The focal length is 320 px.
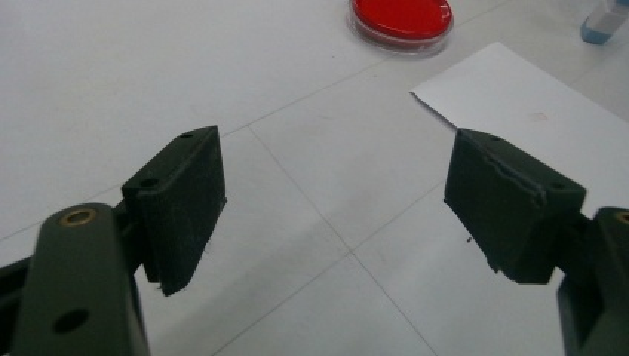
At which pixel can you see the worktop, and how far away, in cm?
(150, 76), 19.9 cm

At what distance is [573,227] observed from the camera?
0.231ft

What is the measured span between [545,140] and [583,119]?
4.1 centimetres

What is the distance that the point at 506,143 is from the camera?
9.2 cm

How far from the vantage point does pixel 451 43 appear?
0.806 feet

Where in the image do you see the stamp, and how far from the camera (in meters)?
(604, 22), 0.254 meters

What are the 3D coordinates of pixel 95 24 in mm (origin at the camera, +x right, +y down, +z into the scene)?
(-153, -107, 222)

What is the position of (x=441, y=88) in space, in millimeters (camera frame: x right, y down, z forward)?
(85, -60, 215)

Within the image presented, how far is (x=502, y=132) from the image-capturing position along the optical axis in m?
0.197

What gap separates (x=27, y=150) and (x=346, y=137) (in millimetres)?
167

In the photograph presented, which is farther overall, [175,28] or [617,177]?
[175,28]

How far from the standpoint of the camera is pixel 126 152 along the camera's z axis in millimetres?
168

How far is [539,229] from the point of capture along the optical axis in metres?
0.071

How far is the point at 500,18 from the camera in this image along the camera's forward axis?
272 mm

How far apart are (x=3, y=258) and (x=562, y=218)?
19.7cm

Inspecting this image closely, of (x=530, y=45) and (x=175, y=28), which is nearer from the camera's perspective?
(x=175, y=28)

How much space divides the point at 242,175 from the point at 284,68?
0.287 feet

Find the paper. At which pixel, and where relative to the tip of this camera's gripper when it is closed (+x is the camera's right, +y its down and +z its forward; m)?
(536,111), offset (0.141, -0.039, 0.103)

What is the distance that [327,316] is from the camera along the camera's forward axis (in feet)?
0.437

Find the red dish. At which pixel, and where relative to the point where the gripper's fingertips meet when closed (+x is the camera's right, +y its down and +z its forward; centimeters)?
(401,22), offset (5.8, -10.8, 12.5)
